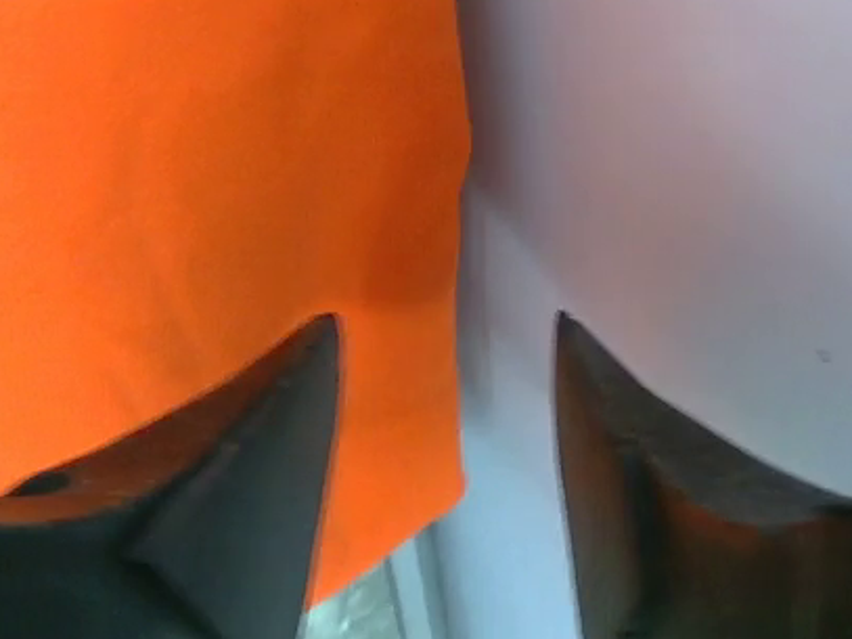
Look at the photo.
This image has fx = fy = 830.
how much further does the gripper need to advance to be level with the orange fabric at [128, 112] 2.2 cm
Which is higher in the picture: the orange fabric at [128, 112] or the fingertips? the orange fabric at [128, 112]
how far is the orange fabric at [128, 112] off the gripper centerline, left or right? 5.2 cm left
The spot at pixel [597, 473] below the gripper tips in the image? yes
